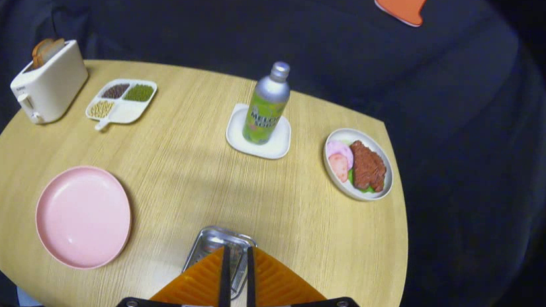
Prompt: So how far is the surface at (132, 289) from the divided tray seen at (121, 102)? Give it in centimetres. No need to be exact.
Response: 47

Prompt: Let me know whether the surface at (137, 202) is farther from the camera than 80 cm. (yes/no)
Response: no

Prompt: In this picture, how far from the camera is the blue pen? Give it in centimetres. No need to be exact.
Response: no blue pen in view

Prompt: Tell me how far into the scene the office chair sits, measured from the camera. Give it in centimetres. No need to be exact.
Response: office chair not visible

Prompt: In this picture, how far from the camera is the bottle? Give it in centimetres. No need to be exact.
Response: 35

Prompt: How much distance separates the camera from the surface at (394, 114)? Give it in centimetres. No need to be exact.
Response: 68

